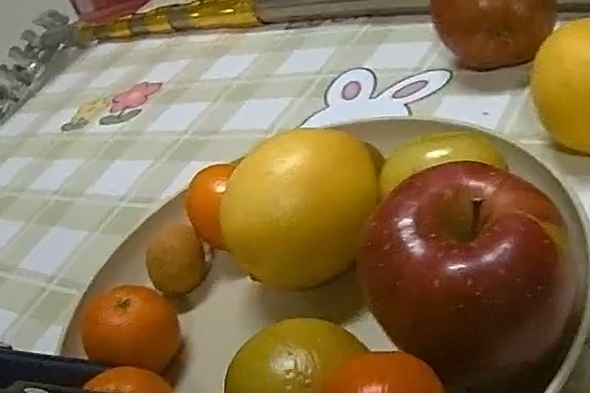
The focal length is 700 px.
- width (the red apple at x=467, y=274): 54mm
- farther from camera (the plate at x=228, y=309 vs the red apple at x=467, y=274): the plate
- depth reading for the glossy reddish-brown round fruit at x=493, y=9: 328mm
